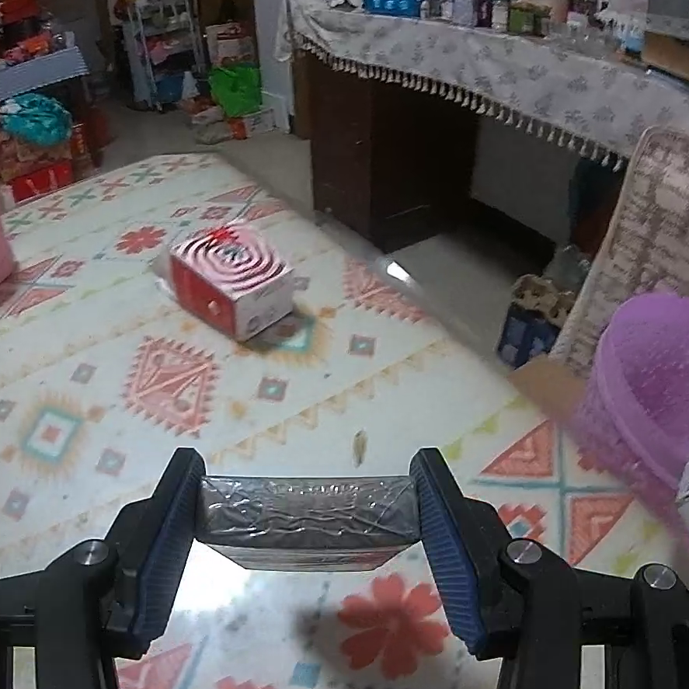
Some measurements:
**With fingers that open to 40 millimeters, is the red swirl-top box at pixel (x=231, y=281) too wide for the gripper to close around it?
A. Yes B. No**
A. Yes

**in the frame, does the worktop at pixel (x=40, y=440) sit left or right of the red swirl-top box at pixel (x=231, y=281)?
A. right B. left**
B. left

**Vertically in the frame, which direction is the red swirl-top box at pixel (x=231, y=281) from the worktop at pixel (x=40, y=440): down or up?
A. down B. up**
B. up

